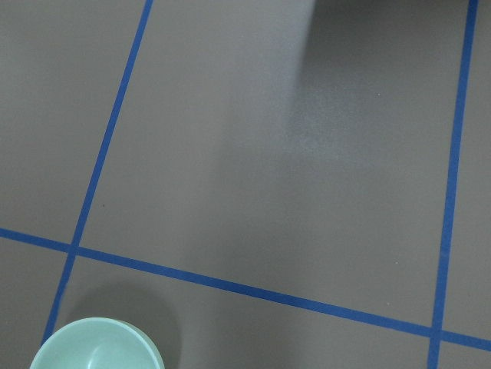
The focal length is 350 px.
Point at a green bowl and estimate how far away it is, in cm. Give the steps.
Location: (90, 342)
Opposite edges: (44, 343), (153, 343)
Size in pixels = 153 - 44 = 109 px
Actual size ≈ 10.3 cm
Depth = focal length * actual size / size in pixels = 350 * 10.3 / 109 = 33.1 cm
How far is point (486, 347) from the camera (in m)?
0.348
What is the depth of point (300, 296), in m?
0.376
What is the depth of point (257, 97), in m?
0.427
